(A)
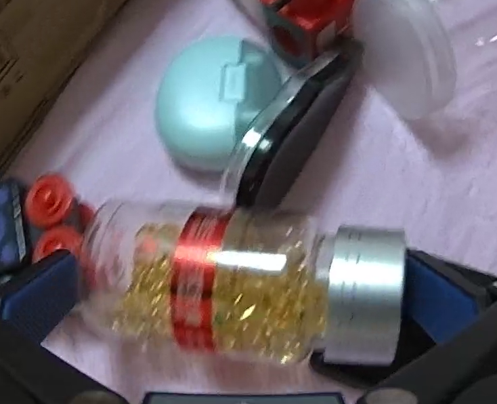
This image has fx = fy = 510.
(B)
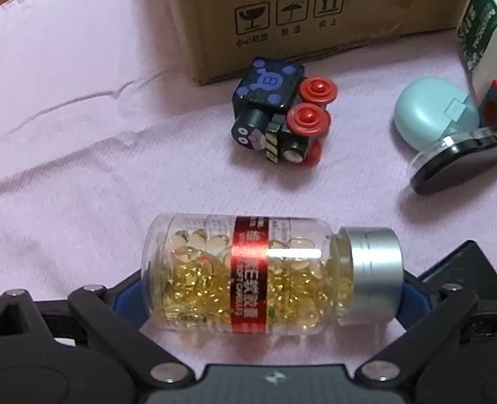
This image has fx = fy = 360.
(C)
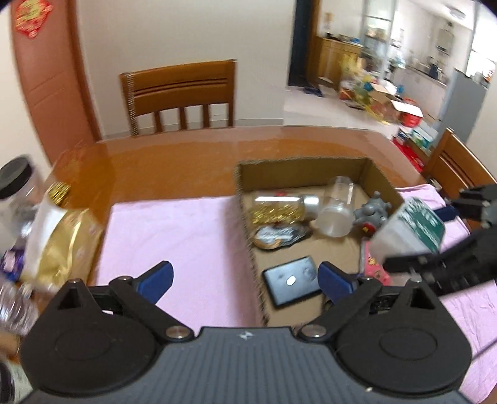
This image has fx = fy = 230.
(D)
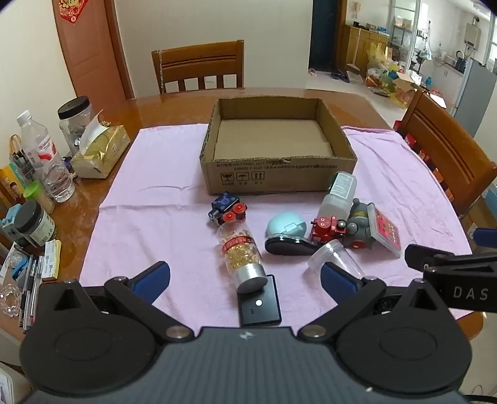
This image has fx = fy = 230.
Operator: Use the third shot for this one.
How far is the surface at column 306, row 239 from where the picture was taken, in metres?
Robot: 0.319
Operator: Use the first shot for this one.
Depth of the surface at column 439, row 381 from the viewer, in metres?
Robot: 0.067
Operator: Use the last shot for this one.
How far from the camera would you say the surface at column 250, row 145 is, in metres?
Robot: 0.460
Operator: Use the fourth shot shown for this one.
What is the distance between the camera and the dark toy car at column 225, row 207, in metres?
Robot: 0.344
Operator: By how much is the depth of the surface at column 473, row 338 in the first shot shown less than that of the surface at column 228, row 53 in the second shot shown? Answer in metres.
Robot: 0.117
